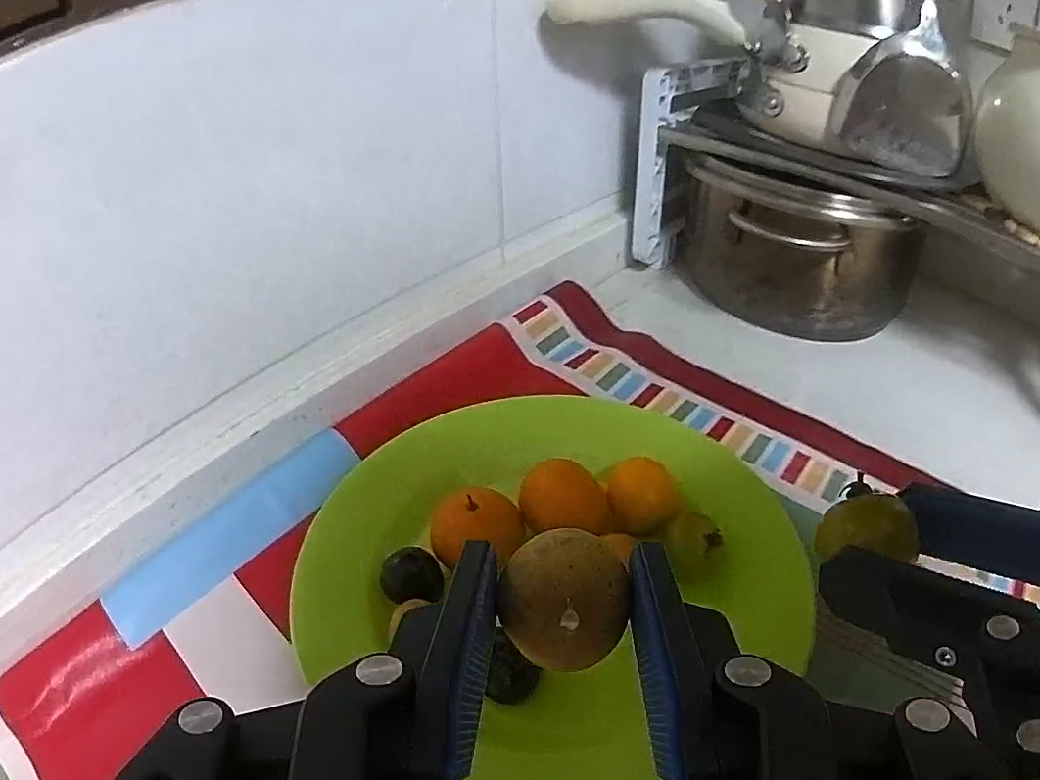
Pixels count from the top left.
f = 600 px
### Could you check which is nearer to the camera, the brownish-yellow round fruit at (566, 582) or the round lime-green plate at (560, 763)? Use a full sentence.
Comparing how far the brownish-yellow round fruit at (566, 582) and the round lime-green plate at (560, 763) are from the camera, the nearer is the brownish-yellow round fruit.

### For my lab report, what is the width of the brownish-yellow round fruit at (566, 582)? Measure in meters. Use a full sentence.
To grasp the brownish-yellow round fruit at (566, 582), the gripper must open about 0.025 m.

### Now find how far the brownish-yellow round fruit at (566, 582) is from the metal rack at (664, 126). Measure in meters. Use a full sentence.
The brownish-yellow round fruit at (566, 582) lies at a distance from the metal rack at (664, 126) of about 0.381 m.

